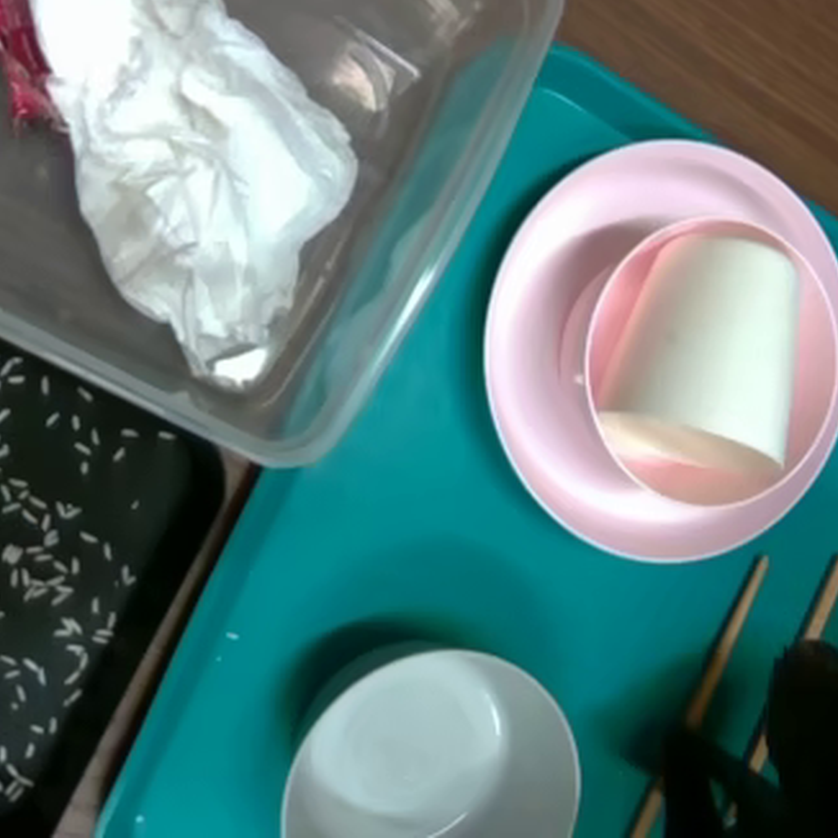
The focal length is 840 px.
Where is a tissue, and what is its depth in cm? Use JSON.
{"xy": [214, 158], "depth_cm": 29.6}
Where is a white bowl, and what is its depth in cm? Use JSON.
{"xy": [438, 757], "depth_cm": 36.7}
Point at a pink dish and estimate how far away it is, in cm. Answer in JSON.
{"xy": [656, 183], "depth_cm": 37.7}
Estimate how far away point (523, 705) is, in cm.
36.0
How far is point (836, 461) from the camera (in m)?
0.418
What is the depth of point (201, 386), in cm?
32.7
